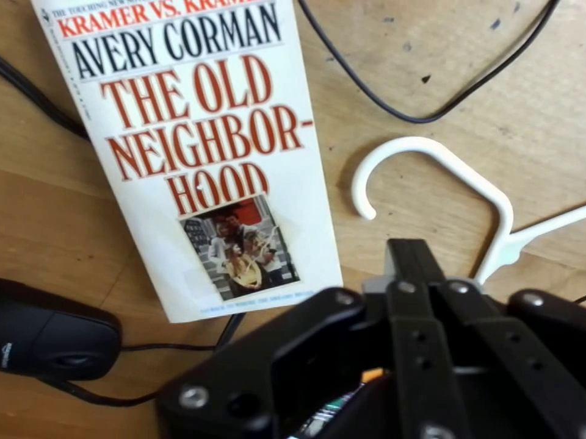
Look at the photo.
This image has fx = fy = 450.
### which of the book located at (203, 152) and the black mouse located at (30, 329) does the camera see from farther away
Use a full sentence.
Between the book located at (203, 152) and the black mouse located at (30, 329), the one lying at greater depth is the black mouse.

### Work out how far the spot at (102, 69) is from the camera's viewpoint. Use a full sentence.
From where the picture was taken, the spot at (102, 69) is about 0.205 m away.

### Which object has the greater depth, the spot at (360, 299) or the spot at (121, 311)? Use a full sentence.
Seen from the camera, of the spot at (360, 299) and the spot at (121, 311) the further one is the spot at (121, 311).

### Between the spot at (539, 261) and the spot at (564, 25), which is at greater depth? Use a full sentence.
Comparing the spot at (564, 25) and the spot at (539, 261), the more distant object is the spot at (539, 261).

